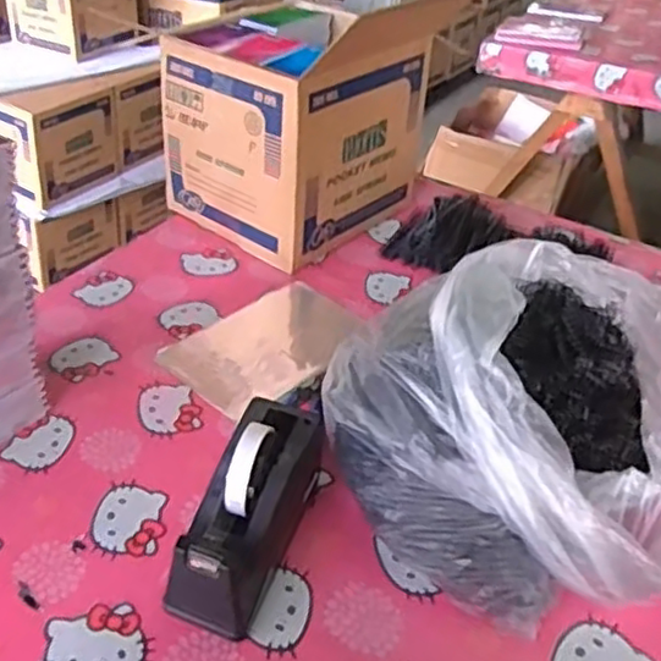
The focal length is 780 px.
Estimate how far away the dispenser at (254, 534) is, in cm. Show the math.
Edges: (300, 409), (194, 625)
Real size ≈ 22.2 cm
Apparent size = √((300 − 194)² + (625 − 409)²) = 241 px
Distance from the camera = focal length × real size ÷ apparent size = 780 × 22.2 ÷ 241 = 71.9 cm
